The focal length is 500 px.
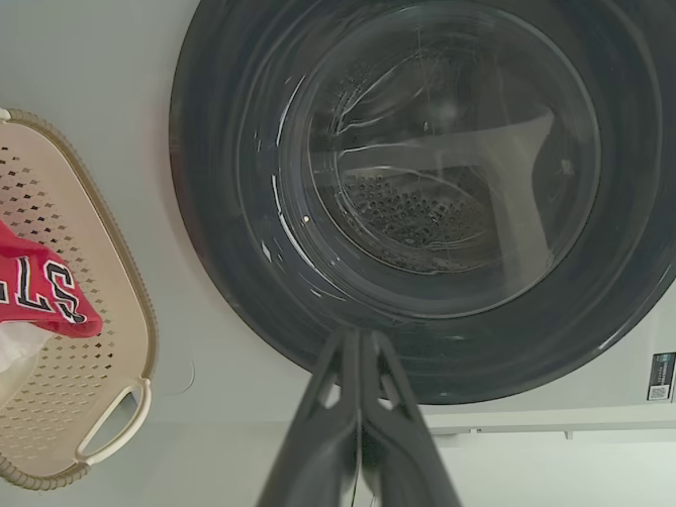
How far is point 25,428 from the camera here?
430 millimetres

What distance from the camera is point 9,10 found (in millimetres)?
438

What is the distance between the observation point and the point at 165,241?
0.521 metres

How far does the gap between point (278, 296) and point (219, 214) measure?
0.301 ft

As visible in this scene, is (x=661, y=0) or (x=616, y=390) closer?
(x=661, y=0)

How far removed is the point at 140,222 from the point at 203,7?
0.742ft

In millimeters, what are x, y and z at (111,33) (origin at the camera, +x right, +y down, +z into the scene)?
(-192, -186, 433)

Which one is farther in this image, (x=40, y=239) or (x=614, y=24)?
(x=40, y=239)

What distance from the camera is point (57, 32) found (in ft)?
1.443

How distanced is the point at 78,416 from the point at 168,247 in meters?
0.176

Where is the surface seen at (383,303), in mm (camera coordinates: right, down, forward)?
(45, 51, 489)

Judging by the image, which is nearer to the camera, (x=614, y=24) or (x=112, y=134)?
(x=614, y=24)

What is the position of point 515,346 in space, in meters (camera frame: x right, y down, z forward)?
(0.154, 0.082, 0.424)

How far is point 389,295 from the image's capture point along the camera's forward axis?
1.621 feet

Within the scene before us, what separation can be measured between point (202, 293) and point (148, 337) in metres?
0.071

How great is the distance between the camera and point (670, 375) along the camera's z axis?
0.439m

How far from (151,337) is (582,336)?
16.07 inches

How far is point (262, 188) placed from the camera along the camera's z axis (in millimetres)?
453

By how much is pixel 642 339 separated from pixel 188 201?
41.6 centimetres

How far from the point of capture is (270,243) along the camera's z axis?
46.1 centimetres

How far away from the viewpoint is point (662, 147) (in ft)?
1.153
